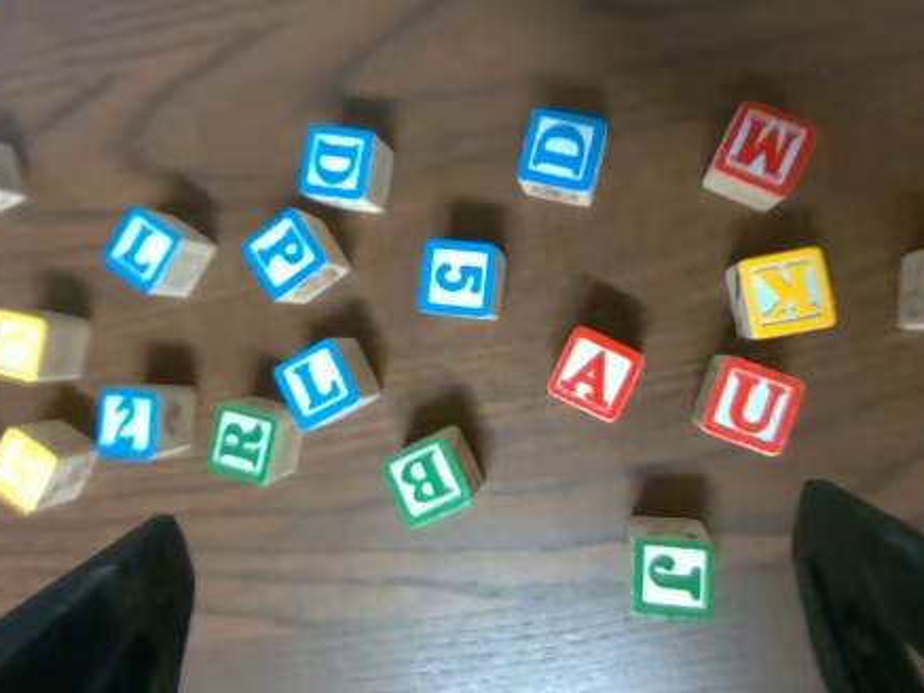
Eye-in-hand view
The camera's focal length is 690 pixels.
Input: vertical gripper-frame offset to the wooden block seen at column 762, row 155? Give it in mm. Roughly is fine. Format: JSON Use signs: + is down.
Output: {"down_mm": -16}
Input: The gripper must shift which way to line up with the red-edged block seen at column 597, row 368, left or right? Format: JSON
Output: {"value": "right"}
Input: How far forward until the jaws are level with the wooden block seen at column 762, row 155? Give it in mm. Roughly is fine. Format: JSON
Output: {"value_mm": 191}
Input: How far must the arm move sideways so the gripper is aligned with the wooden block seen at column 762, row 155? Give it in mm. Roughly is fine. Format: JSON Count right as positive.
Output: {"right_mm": 110}
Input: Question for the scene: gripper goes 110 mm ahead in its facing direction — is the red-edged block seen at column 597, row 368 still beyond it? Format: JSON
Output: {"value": true}
